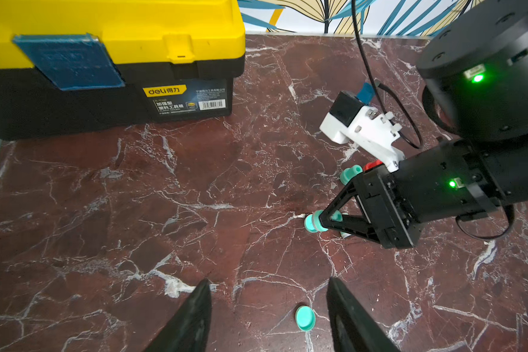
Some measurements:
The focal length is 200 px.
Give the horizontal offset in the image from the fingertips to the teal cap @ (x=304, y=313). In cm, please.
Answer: 4.8 cm right
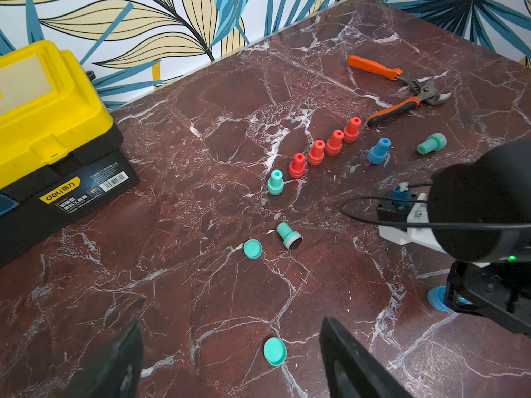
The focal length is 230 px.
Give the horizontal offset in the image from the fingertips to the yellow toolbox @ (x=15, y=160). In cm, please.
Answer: 24.0 cm left
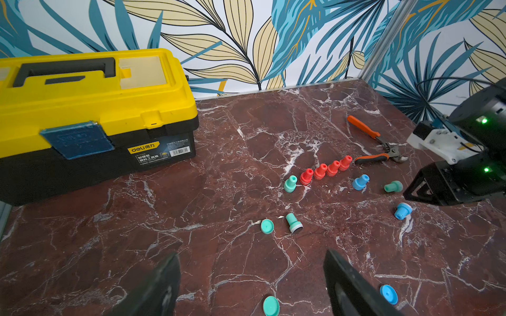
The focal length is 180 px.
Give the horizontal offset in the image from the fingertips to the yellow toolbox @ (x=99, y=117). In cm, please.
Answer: 23.1 cm left
